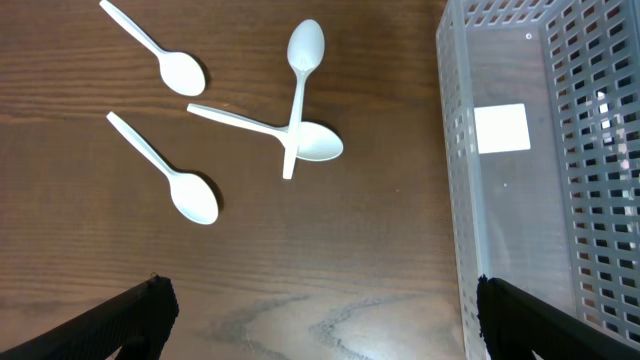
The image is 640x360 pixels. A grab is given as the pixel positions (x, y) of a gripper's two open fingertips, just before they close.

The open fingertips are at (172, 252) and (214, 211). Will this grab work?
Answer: No

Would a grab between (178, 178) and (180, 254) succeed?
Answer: No

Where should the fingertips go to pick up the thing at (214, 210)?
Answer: [[168, 207], [215, 173]]

